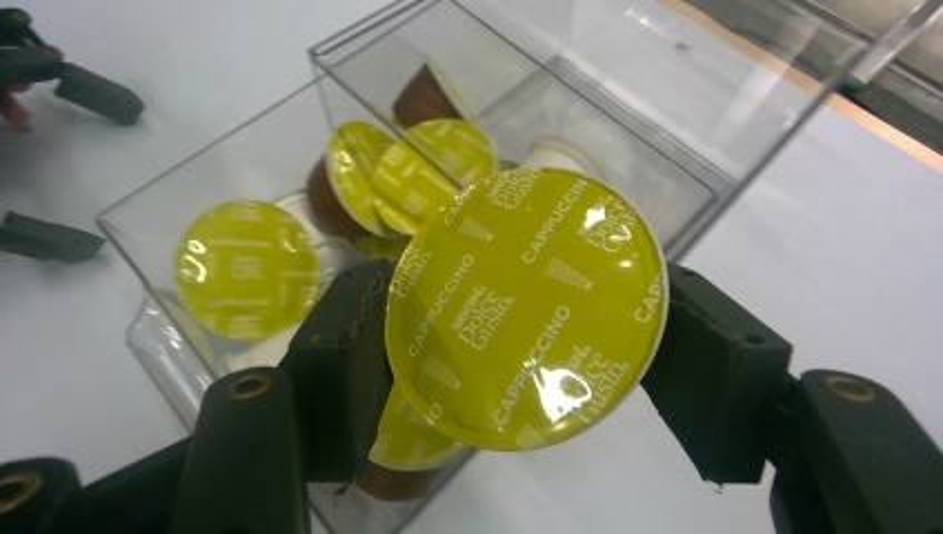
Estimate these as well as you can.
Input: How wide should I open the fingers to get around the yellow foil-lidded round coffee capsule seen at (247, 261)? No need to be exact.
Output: 0.05 metres
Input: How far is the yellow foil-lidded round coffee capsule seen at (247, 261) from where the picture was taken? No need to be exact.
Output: 0.18 metres
